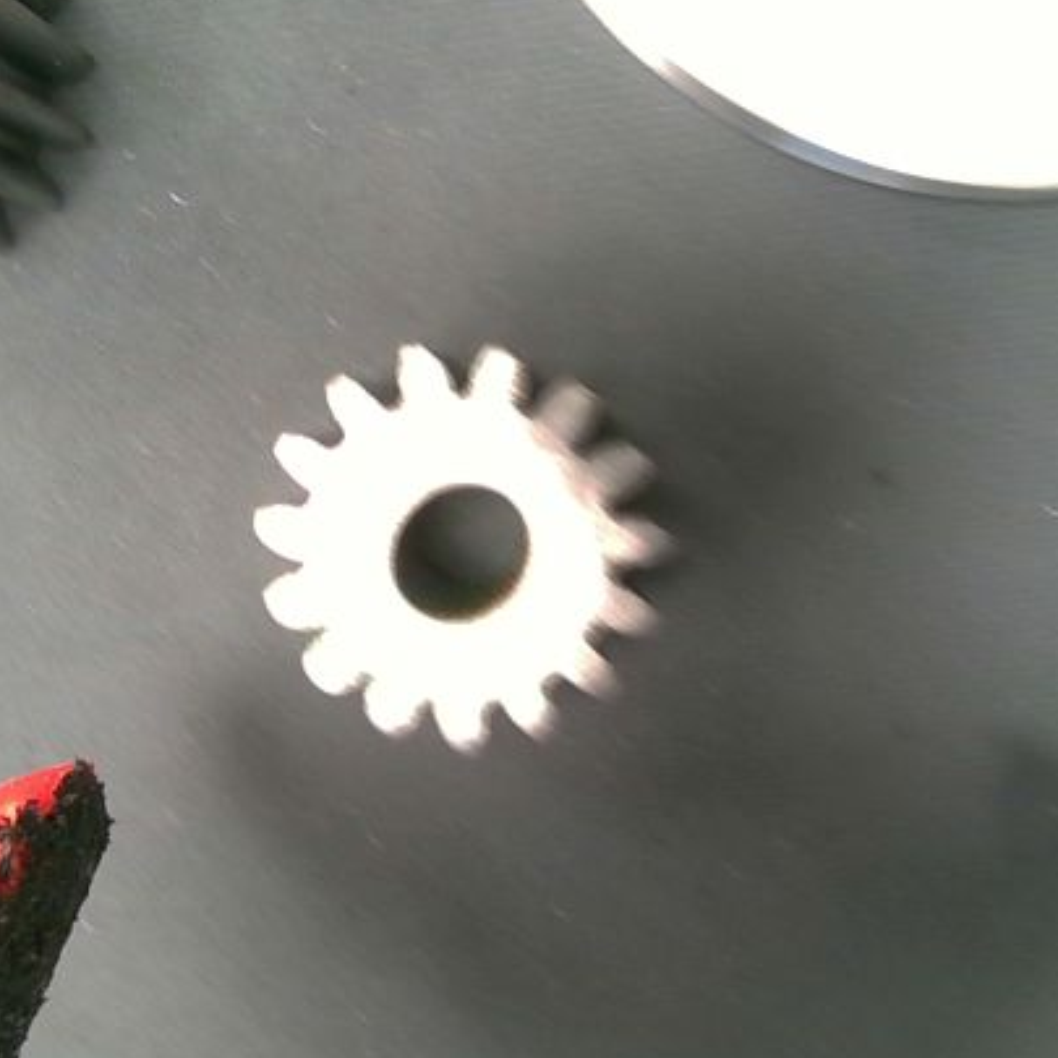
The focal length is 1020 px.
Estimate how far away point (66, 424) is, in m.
0.126
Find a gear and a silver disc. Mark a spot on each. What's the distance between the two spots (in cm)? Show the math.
Gear: at (453, 664), depth: about 10.8 cm
Silver disc: at (918, 64), depth: about 11.1 cm
Difference in the image plane: about 8.3 cm
Depth difference = 11.1 - 10.8 = 0.3 cm
Straight-line distance = sqrt(difference in the image plane^2 + depth difference^2) = sqrt(8.3^2 + 0.3^2) = 8.3 cm
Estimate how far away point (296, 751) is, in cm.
13.3
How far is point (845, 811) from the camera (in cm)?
13.3
